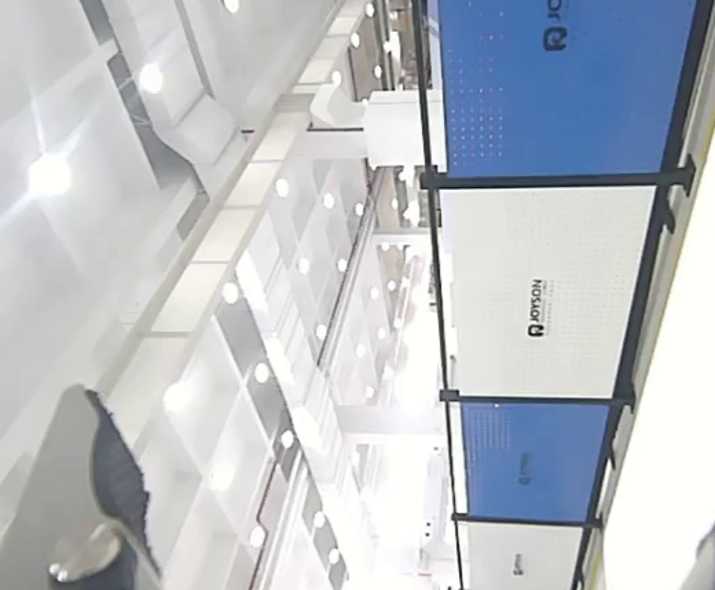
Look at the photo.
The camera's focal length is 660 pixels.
> Which one is deeper in the image, point (81, 321) or point (574, 253)?
[A] point (574, 253) [B] point (81, 321)
B
> Which one is deeper in the image, point (535, 204) or point (153, 424)?
[A] point (153, 424) [B] point (535, 204)
A
> Which one is deeper in the image, point (461, 178) or point (113, 135)?
[A] point (113, 135) [B] point (461, 178)
A
> how far is point (81, 321) from point (574, 253) in real life
[A] 6.78m [B] 1.55m [C] 0.74m [D] 3.24m
A
> What's the spatial distance between point (535, 204) and point (461, 178)?
[A] 0.35m [B] 0.65m
A
